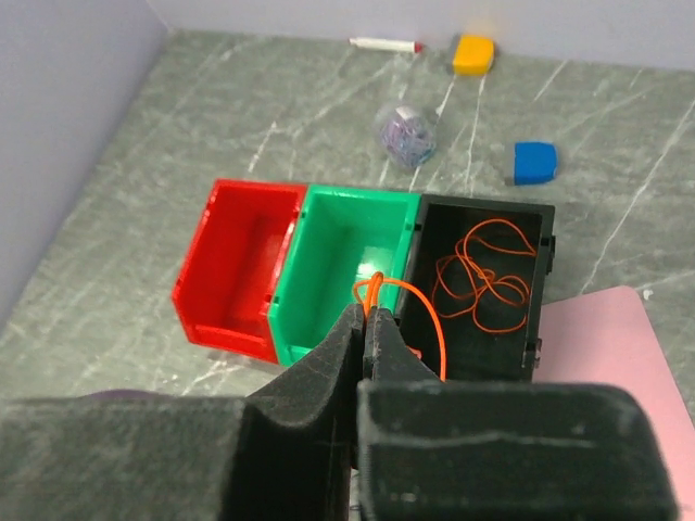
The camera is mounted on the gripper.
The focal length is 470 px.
I want the one farther from the camera, the surface at (606, 156) or the surface at (395, 378).
=> the surface at (606, 156)
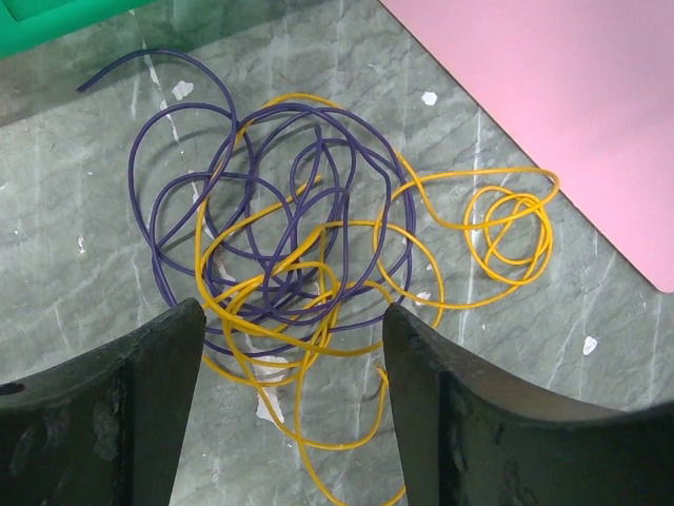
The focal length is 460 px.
I want the one farther from the camera, the surface at (574, 122) or the surface at (285, 399).
=> the surface at (574, 122)
